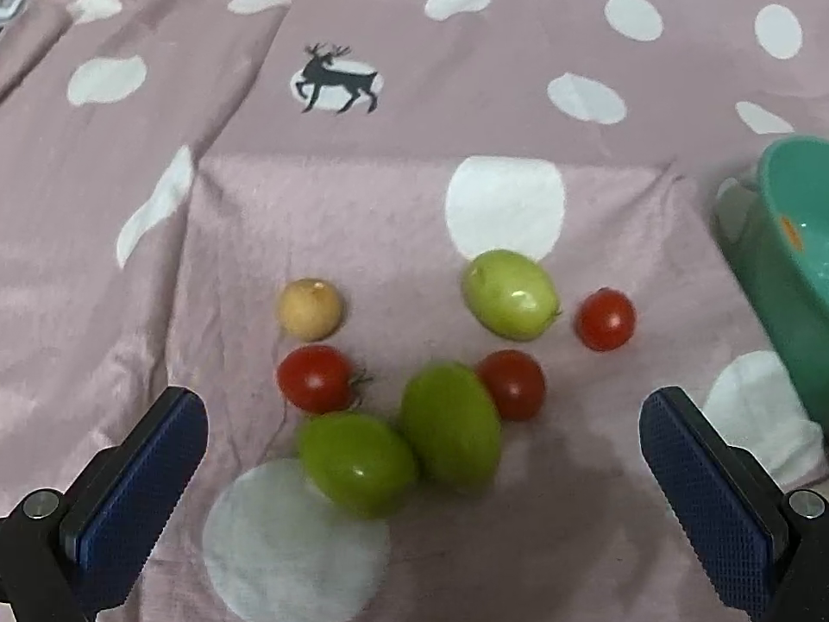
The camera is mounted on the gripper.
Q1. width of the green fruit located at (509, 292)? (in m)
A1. 0.04 metres

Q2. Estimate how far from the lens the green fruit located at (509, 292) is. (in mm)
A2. 226 millimetres

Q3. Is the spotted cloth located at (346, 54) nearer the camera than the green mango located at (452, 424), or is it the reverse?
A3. The green mango

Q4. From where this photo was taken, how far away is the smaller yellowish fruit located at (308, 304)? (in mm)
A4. 216 millimetres

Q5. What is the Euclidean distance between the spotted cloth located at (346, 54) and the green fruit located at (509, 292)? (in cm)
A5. 27 centimetres

